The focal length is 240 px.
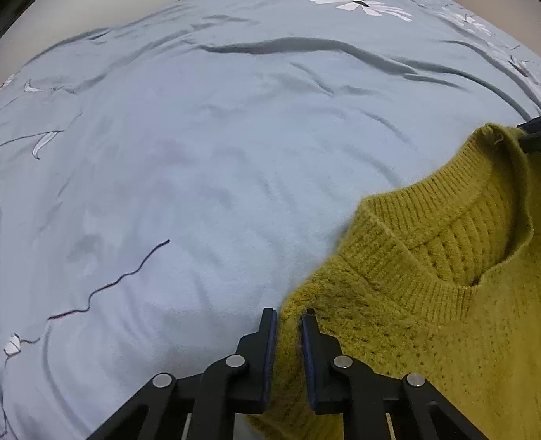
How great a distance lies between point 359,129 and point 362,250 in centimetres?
12.3

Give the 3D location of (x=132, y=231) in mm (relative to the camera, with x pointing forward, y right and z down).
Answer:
(169, -110, 7)

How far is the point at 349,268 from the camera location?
120 mm

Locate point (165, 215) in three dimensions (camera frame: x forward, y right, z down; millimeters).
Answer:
(175, -82, -5)

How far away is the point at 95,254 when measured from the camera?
160 mm

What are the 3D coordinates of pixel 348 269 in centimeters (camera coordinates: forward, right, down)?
(12.0, 4.1, 2.6)

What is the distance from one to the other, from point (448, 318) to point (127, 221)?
241mm

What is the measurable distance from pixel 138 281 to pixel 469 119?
35.4cm

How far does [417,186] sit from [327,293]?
9.4 centimetres

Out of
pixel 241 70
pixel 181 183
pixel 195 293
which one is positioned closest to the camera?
pixel 195 293

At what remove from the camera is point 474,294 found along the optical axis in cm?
10.2

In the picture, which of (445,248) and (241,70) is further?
(241,70)

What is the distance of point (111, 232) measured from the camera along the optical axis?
172 mm

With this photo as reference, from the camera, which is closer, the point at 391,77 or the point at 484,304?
the point at 484,304

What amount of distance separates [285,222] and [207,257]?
0.187ft

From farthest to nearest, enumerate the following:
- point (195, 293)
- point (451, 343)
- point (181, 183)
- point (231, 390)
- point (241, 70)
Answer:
point (241, 70), point (181, 183), point (195, 293), point (451, 343), point (231, 390)

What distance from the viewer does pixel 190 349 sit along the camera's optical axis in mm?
129

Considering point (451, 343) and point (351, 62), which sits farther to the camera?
point (351, 62)

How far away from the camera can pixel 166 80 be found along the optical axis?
296 millimetres

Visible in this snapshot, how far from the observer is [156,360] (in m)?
0.125

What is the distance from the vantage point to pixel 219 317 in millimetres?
137

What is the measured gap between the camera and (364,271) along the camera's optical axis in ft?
0.387

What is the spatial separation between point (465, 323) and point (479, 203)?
8.4 cm
